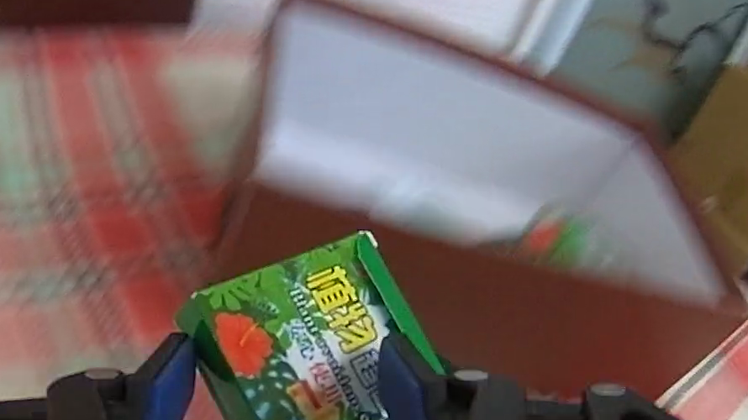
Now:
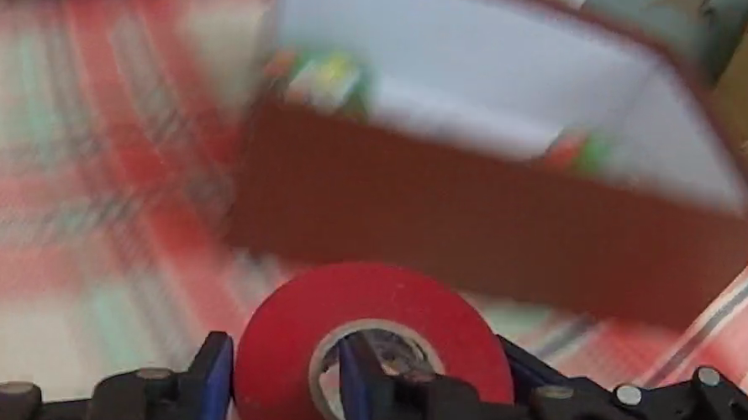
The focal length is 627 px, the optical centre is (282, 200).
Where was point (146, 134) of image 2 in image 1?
[123, 197]
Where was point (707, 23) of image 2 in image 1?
[673, 82]
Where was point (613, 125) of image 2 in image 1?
[586, 199]
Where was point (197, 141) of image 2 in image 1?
[176, 205]
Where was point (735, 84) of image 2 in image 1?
[698, 143]
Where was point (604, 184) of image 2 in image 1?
[588, 281]
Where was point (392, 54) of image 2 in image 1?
[374, 122]
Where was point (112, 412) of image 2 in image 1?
on the gripper
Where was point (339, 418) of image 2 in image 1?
out of view
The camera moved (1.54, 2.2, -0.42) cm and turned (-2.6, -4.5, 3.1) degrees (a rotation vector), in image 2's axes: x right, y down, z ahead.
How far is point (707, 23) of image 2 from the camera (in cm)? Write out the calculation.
Match in image 1: (673, 82)
Lens distortion: too large to triangulate
Depth ≈ 105.9 cm
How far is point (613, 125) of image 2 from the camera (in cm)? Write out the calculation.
Match in image 1: (586, 199)
Lens distortion: too large to triangulate
Depth ≈ 41.2 cm
